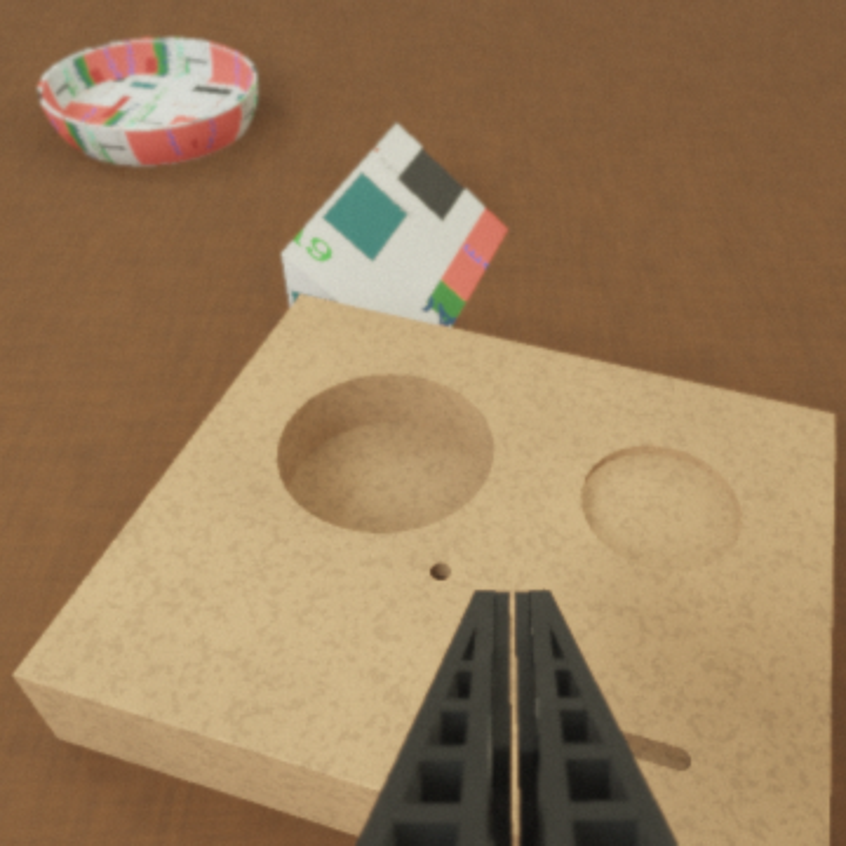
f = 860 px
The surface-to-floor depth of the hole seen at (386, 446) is 19 mm.
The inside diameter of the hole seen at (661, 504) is 39 mm.
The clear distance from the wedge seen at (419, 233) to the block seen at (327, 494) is 7 mm.
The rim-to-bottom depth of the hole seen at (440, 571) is 5 mm.
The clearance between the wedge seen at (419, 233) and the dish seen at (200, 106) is 83 mm.
